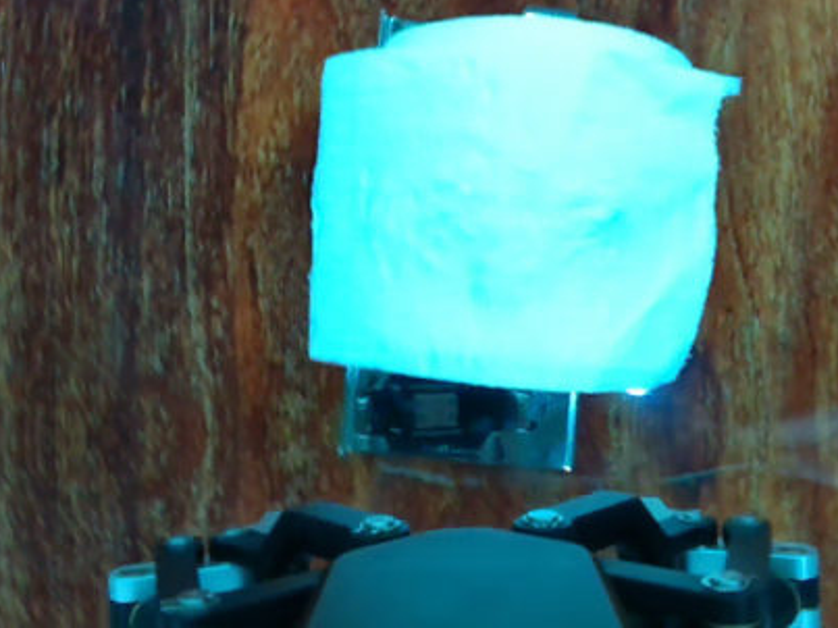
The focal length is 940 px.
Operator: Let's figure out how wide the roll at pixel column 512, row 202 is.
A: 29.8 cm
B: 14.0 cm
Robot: B: 14.0 cm
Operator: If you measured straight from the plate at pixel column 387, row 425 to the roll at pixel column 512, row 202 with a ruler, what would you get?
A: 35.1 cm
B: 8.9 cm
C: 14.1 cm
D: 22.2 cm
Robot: C: 14.1 cm
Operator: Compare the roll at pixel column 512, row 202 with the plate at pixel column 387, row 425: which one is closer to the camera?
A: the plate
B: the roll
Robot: B: the roll
